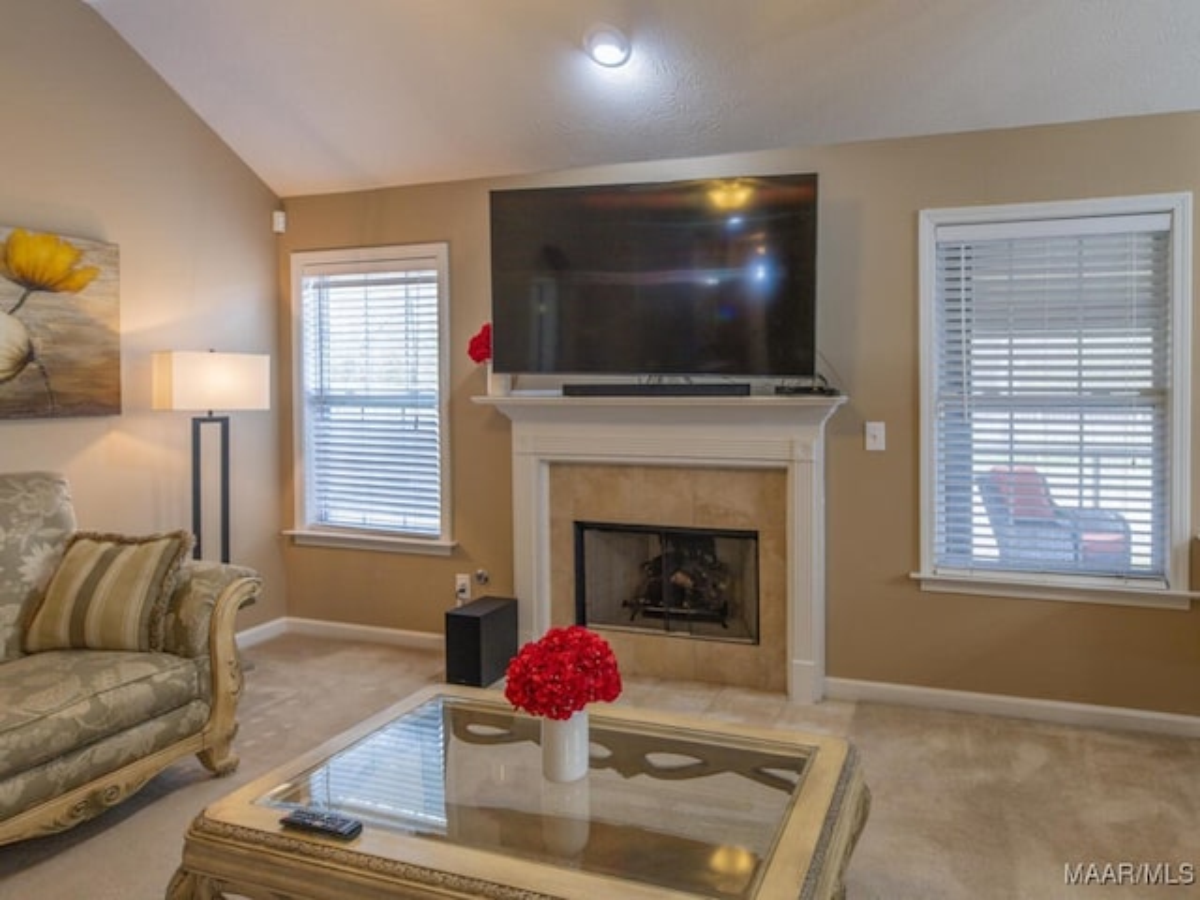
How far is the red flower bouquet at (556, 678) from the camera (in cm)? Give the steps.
Opposite edges: (504, 679), (622, 680)
Real size parallel to the image plane ≈ 28.3 cm
Size in pixels = √((622 - 504)² + (680 - 679)²) = 118 px
Focal length ≈ 930 px
Depth = focal length × real size / size in pixels = 930 × 28.3 / 118 = 223.0 cm
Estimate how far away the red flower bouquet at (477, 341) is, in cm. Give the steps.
Opposite edges: (483, 323), (483, 364)
Real size parallel to the image plane ≈ 19.3 cm
Size in pixels = 364 - 323 = 41 px
Depth = focal length × real size / size in pixels = 930 × 19.3 / 41 = 437.8 cm
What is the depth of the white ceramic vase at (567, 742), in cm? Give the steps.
Opposite edges: (573, 712), (573, 782)
Real size parallel to the image plane ≈ 17.2 cm
Size in pixels = 782 - 712 = 70 px
Depth = focal length × real size / size in pixels = 930 × 17.2 / 70 = 228.5 cm
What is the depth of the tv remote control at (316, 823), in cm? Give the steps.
Opposite edges: (283, 816), (361, 833)
Real size parallel to the image plane ≈ 17.0 cm
Size in pixels = √((361 - 283)² + (833 - 816)²) = 80 px
Depth = focal length × real size / size in pixels = 930 × 17.0 / 80 = 197.6 cm
